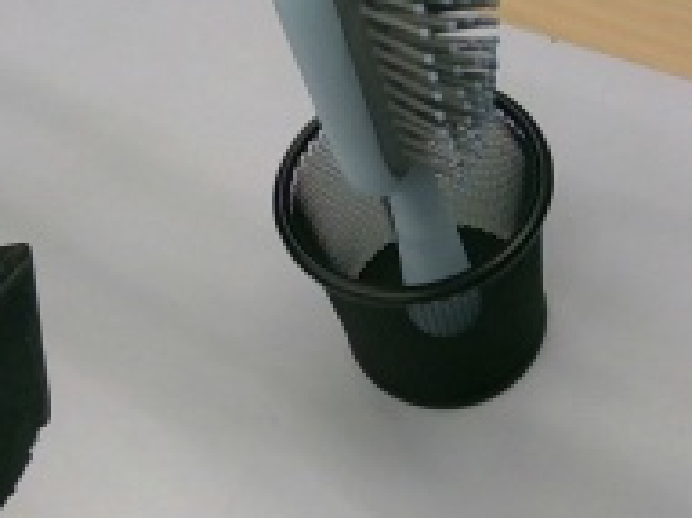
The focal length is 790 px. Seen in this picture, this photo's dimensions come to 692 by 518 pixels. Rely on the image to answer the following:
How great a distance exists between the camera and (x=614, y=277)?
1.066 ft

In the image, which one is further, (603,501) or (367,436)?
(367,436)

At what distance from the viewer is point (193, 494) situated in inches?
12.44

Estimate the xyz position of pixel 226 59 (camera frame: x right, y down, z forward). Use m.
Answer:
(-0.068, -0.114, 0.445)

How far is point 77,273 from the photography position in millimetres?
387

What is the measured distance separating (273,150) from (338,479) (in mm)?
172

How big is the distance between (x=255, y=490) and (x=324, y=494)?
28 mm

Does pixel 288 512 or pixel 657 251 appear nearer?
pixel 288 512

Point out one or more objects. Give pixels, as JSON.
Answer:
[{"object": "cup", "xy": [422, 277]}]

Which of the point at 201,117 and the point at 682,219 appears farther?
the point at 201,117

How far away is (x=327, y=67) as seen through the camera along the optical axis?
0.17m

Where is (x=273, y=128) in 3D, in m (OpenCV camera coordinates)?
(-0.038, -0.068, 0.409)

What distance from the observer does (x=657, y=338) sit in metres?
0.31

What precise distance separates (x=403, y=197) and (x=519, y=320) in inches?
3.32

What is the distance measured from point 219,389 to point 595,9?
0.961ft

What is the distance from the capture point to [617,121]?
36.5 cm

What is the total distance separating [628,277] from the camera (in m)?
0.32

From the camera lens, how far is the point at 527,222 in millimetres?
234
